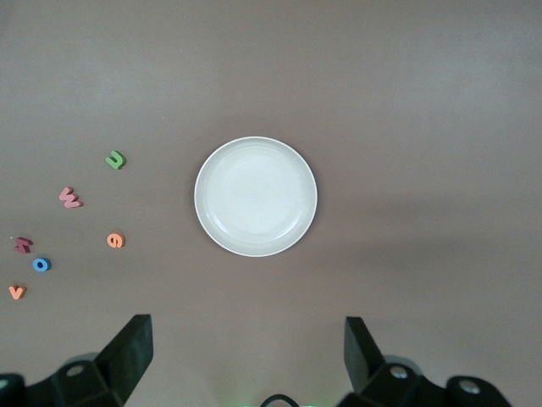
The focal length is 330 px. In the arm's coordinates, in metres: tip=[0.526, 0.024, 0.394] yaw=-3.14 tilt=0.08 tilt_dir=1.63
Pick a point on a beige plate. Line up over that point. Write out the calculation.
Beige plate: at (256, 196)
Spot straight below the gripper: (263, 194)
Error right in the picture ≈ -0.012 m
Error up in the picture ≈ -0.003 m
Picture right, in the arm's axes = (cos(yaw), sin(yaw)) = (cos(-3.14), sin(-3.14)) = (-1.000, -0.002)
Picture up, in the arm's axes = (-sin(yaw), cos(yaw)) = (0.002, -1.000)
Move = error right · picture right + error up · picture up = -0.012 · (-1.000, -0.002) + (-0.003) · (0.002, -1.000) = (0.012, 0.003) m
New position = tip + move = (0.526, 0.024) + (0.012, 0.003) = (0.538, 0.027) m
Distance to move = √(0.012² + 0.003²) = 0.012 m
Lined up already (within 0.02 m)? 0.012 < 0.02, so yes
